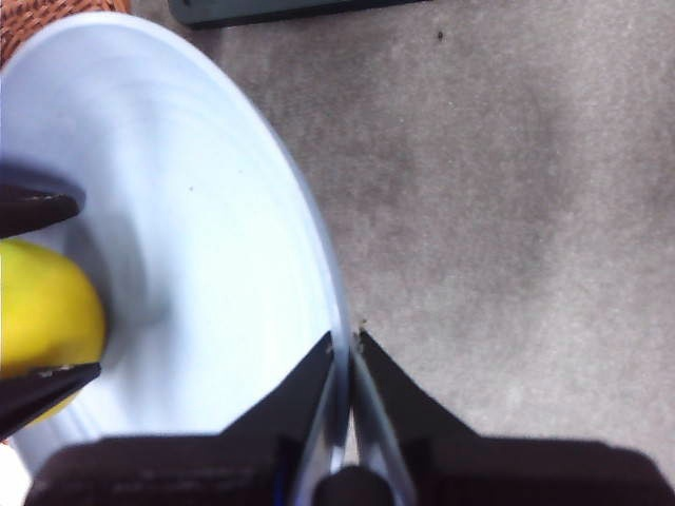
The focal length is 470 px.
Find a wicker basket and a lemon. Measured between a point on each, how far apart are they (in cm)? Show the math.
Wicker basket: at (22, 16), depth ≈ 32.3 cm
Lemon: at (53, 327), depth ≈ 18.1 cm
Offset across the image ≈ 22.0 cm
Depth offset = 32.3 − 18.1 = 14.2 cm
Total distance = √(offset across the image² + depth offset²) = √(22.0² + 14.2²) = 26.2 cm
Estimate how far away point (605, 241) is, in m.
0.194
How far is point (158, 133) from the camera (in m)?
0.169
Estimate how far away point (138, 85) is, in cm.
16.1
